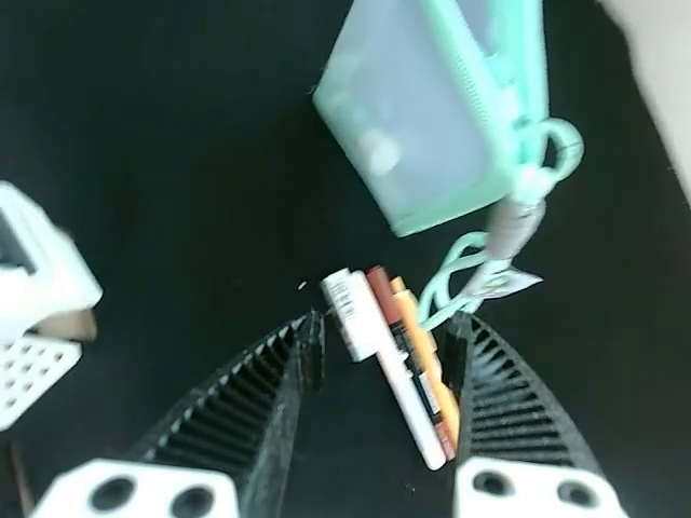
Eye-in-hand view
Which is the more distant of point 103,120 and point 635,272? Answer in JSON. -> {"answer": "point 635,272"}
How far into the scene is point 579,394, counting from the camera in centimeters? Answer in JSON. -> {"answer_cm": 40.6}
Calculate the distance from point 635,272 to point 157,491. Measure in centimeters. Answer in JSON. -> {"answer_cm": 48.5}
